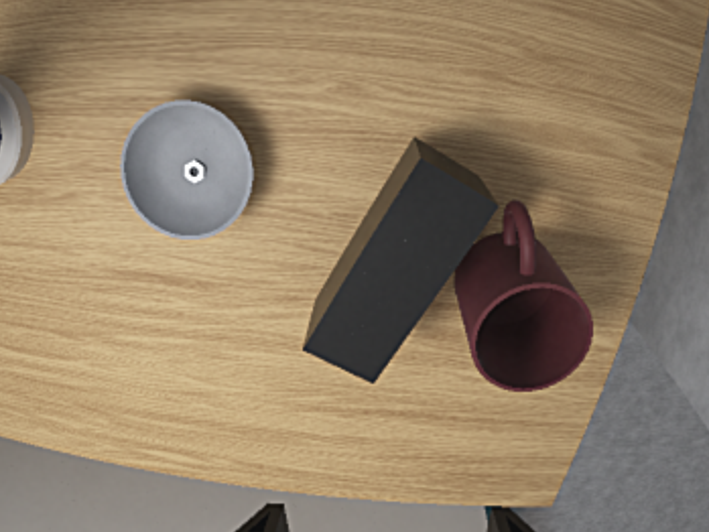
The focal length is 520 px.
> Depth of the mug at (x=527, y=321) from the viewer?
Estimated at 38.4 cm.
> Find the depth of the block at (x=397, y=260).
Looks like 30.4 cm.
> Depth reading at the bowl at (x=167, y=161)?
It's 35.4 cm away.
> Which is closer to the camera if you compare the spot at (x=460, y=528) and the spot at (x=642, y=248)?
The spot at (x=642, y=248) is closer to the camera.
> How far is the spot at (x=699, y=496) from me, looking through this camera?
Approximately 174.9 cm.
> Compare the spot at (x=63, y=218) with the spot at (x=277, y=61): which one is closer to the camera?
The spot at (x=277, y=61).
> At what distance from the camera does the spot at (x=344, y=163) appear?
The camera is 35.3 cm from the spot at (x=344, y=163).
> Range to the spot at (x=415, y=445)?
Estimated at 45.1 cm.
